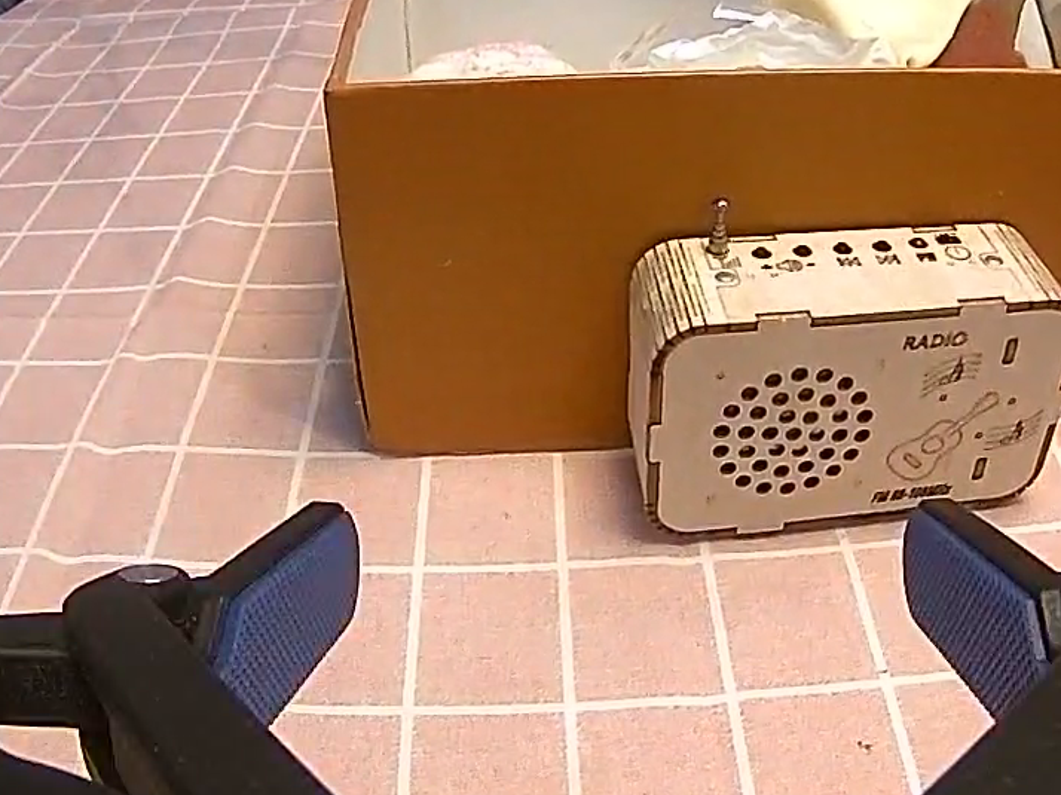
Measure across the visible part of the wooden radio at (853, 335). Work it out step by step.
Actual size ~ 7.9 cm
Endpoints: (851, 519), (855, 227)
Size in pixels = sqrt((855 - 851)**2 + (519 - 227)**2) = 292 px
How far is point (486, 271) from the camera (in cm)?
28.8
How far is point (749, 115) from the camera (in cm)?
27.2
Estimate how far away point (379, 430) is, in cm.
31.5
